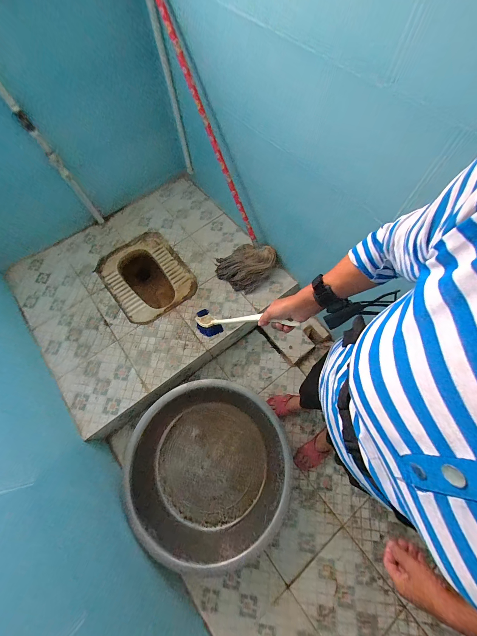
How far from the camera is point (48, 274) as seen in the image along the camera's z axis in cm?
131.1

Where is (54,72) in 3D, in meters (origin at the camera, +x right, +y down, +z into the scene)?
(-0.832, -1.108, 1.145)

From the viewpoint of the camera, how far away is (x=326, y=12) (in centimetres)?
44.1

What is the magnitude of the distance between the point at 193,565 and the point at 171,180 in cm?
178.5

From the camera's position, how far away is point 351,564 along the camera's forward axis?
0.953 metres

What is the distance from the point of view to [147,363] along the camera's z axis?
111.7cm

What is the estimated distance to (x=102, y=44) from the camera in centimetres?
103.7

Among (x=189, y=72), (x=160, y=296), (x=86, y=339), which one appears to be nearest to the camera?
(x=189, y=72)

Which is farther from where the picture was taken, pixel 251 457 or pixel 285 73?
pixel 251 457

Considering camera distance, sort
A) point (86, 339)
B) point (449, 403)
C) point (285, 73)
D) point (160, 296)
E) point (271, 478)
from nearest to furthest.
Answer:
point (449, 403) < point (285, 73) < point (271, 478) < point (86, 339) < point (160, 296)

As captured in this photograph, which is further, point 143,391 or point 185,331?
point 185,331

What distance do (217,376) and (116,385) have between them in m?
0.447

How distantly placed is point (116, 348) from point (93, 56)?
1.259 meters

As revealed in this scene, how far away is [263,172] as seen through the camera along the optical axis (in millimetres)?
1034

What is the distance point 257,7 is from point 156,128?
2.584ft

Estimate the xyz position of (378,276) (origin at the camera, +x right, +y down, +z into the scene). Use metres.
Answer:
(0.219, -0.065, 0.397)

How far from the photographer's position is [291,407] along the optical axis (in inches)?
44.91

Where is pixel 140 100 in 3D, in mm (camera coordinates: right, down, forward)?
(-444, -991, 1153)

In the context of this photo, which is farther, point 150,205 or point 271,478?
point 150,205

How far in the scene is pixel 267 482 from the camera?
1.053 meters

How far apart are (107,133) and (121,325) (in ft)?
3.265

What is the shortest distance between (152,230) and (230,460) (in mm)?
1269

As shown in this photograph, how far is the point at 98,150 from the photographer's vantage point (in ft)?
4.479
